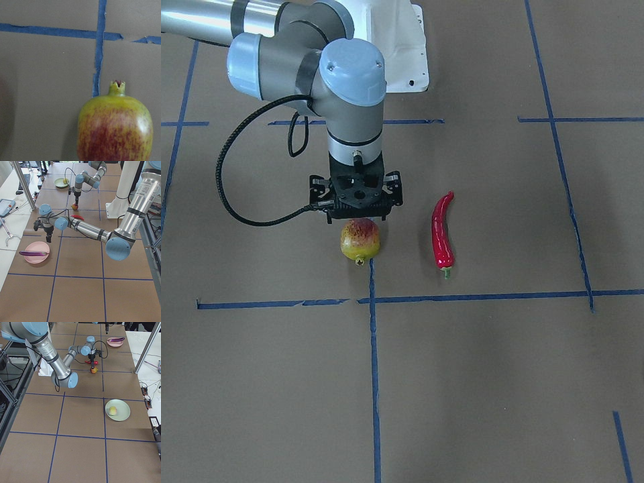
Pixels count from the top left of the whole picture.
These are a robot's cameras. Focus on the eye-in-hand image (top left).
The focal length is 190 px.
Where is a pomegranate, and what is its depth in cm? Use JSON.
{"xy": [115, 128], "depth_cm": 15.3}
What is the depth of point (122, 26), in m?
0.24
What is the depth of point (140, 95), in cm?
23.0
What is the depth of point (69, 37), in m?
0.23
